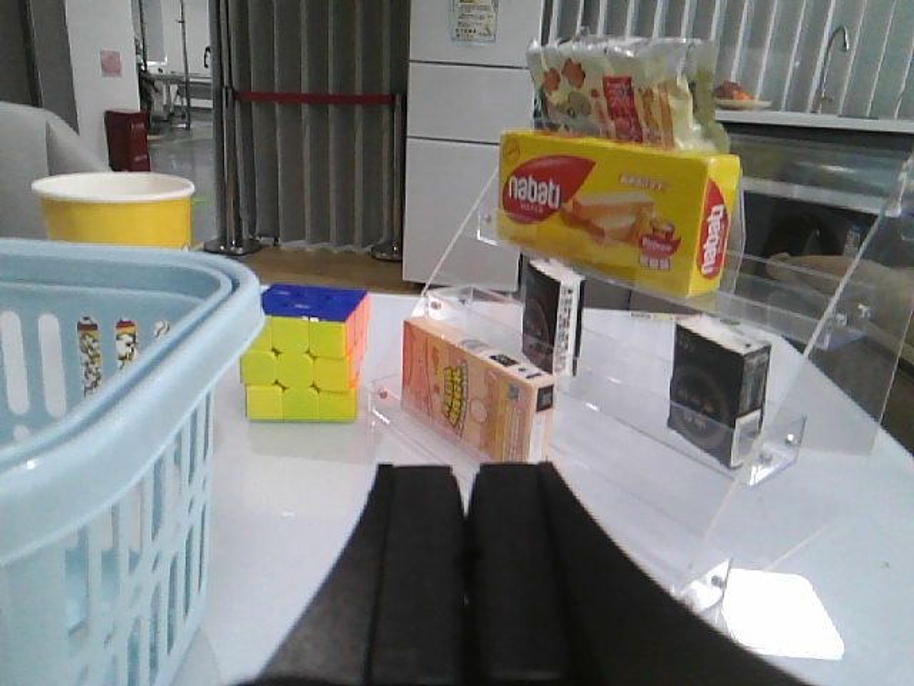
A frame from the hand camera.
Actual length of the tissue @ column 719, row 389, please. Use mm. 78 mm.
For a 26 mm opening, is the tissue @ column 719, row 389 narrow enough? No.
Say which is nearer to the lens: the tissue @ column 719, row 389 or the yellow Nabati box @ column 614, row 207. The tissue.
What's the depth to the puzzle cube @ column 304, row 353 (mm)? 564 mm.
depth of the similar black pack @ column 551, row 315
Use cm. 49.9 cm.
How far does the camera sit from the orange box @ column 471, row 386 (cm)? 52.1 cm.
